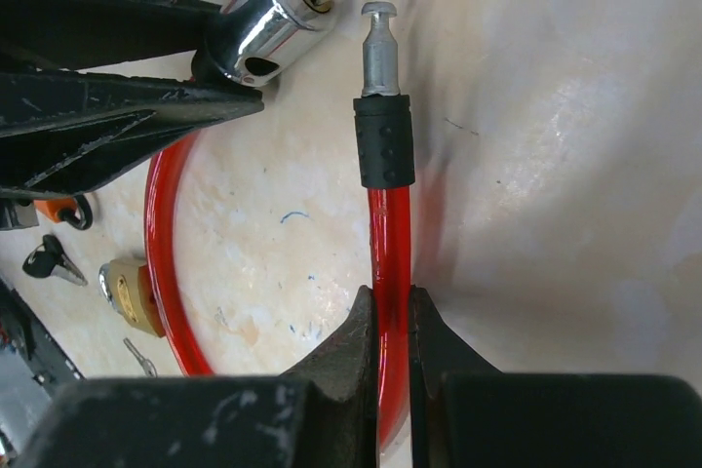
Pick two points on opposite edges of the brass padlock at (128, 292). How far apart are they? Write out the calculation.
Real size ≈ 4.7 cm
Edge pixels: (119, 258), (138, 329)
Size in pixels = √((138 − 119)² + (329 − 258)²) = 73 px
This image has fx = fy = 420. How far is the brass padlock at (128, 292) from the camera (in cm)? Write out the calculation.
Depth = focal length × real size / size in pixels = 420 × 4.7 / 73 = 27.0 cm
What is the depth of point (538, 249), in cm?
12.3
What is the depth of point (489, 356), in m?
0.144
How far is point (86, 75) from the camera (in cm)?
11.5
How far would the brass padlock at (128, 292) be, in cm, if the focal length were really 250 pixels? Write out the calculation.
Depth = focal length × real size / size in pixels = 250 × 4.7 / 73 = 16.1 cm
